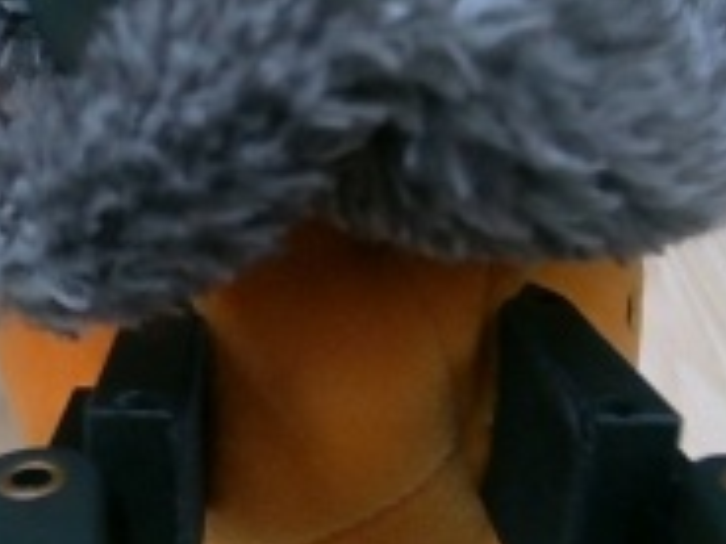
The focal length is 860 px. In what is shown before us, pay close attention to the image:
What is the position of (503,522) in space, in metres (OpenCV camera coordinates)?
(0.014, 0.026, 0.091)

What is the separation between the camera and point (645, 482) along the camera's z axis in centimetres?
7.6

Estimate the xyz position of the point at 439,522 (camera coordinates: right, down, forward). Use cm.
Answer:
(0.8, 2.8, 9.6)

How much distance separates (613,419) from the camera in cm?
7.4

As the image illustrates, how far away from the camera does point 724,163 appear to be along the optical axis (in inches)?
3.12

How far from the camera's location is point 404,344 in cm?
8.8

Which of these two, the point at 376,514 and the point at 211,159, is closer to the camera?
the point at 211,159

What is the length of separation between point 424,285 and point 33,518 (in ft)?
0.143

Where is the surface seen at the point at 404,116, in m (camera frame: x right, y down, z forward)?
(0.003, -0.011, 0.063)

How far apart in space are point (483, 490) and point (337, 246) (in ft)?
0.110

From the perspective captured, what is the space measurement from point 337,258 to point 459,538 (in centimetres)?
3.6

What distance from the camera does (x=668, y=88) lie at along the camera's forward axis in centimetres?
7.3

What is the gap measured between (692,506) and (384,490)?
3.2 centimetres

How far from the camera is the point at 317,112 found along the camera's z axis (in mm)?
61

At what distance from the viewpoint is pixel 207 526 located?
9.3cm

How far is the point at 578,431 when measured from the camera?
0.075 metres

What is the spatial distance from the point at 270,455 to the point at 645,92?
0.050 metres

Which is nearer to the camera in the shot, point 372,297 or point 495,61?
point 495,61

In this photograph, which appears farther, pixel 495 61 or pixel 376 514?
pixel 376 514

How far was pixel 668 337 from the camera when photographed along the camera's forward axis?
0.844 feet
